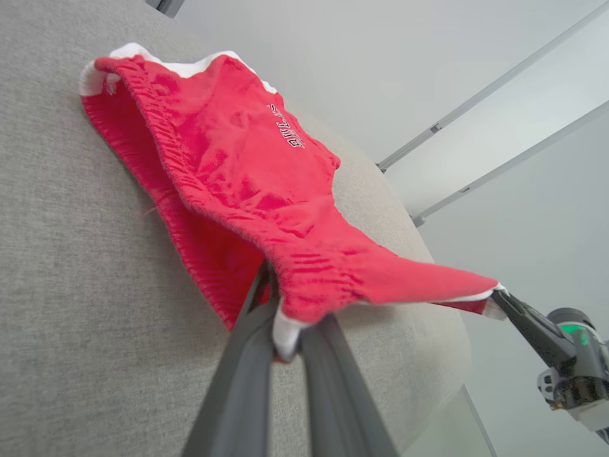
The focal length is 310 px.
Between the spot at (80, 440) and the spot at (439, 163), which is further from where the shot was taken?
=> The spot at (439, 163).
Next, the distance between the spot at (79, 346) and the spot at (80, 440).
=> 3.5 cm.
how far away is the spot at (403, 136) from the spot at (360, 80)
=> 38.7 cm.
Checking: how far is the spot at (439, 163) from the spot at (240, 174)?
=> 149.9 cm.
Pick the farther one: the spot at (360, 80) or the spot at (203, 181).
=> The spot at (360, 80).
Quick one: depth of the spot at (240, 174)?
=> 19.9 cm.
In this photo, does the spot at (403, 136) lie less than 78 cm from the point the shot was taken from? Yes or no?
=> No.
